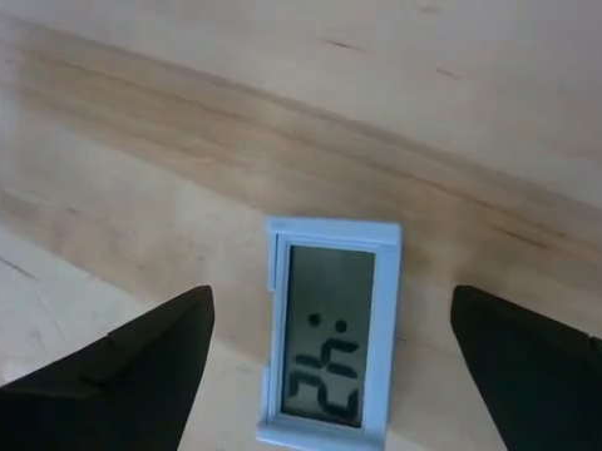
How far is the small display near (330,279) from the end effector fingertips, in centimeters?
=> 1.0
